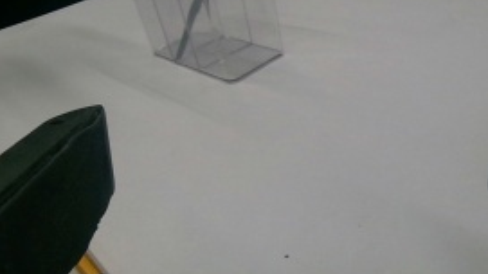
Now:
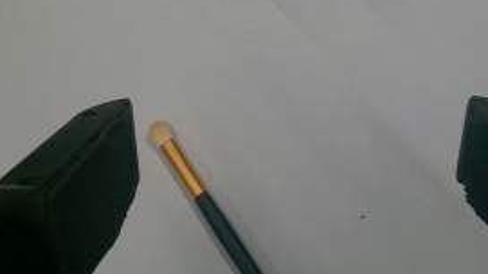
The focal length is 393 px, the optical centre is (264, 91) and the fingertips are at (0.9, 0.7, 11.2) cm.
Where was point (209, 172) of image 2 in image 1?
[112, 257]
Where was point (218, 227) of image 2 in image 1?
out of view
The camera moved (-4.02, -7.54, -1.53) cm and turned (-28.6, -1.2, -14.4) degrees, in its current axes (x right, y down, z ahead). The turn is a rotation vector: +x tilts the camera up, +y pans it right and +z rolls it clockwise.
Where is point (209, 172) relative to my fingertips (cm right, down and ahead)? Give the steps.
Match in image 1: (112, 257)
Lens distortion: small
Corrected for the turn = (112, 257) rotated by (28.6, 1.2, 14.4) degrees = (119, 14)
Shift in y = 14 - 172 = -158 px
Pixels from centre = 14 - 91 = -77 px
Depth = (focal length * move down - pixels from centre * move ahead) / shift = (393 * (-7.54) - (-77) * (-1.53)) / (-158) = (-2963.22 - 117.81) / (-158) = -3081.03 / (-158) = 19.5 cm
Right of the camera = (x - centre x) * depth / focal length = (209 - 264) * 19.5 / 393 = -2.7 cm
Down from the camera = (y - centre y) * depth / focal length = (172 - 91) * 19.5 / 393 = 4.0 cm
From the fingertips = (right, down, depth) - fingertips = (-2.7, 4.0, 19.5) - (0.9, 0.7, 11.2) = (-3.6, 3.3, 8.3) cm
Between the fingers? no
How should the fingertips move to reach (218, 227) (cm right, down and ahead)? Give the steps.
Match in image 1: out of view, so can't triangulate
Depth by eye ~ 17.8 cm
Right of the camera = (x - centre x) * depth / focal length = (218 - 264) * 17.8 / 393 = -2.1 cm
Down from the camera = (y - centre y) * depth / focal length = (227 - 91) * 17.8 / 393 = 6.2 cm
From the fingertips = (right, down, depth) - fingertips = (-2.1, 6.2, 17.8) - (0.9, 0.7, 11.2) = (-3.0, 5.5, 6.6) cm
Between the fingers? no
